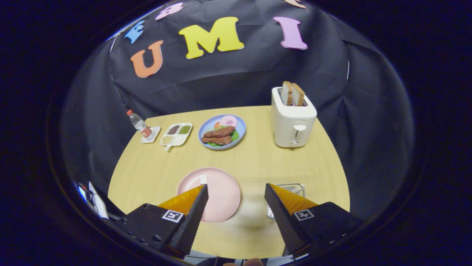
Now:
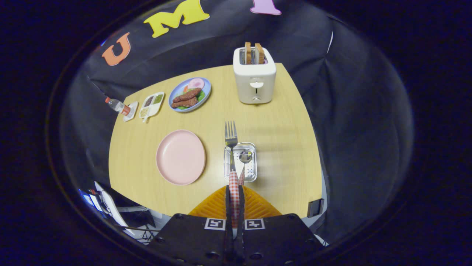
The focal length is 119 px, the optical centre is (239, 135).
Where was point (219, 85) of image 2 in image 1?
[253, 127]
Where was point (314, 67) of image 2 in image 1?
[334, 107]
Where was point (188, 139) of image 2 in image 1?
[221, 177]
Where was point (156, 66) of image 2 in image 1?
[186, 94]
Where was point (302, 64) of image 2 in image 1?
[324, 105]
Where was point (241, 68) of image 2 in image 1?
[285, 109]
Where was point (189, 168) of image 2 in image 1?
[217, 209]
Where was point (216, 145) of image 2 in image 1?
[250, 187]
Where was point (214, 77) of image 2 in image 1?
[247, 117]
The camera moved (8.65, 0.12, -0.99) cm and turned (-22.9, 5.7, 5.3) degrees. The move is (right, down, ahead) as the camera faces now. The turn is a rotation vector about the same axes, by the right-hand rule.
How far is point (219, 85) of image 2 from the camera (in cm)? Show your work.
In image 1: (253, 127)
Lens distortion: too large to triangulate
Estimated depth ≈ 48.6 cm
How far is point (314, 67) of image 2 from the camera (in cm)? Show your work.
In image 1: (334, 107)
Lens distortion: too large to triangulate
Estimated depth ≈ 56.1 cm
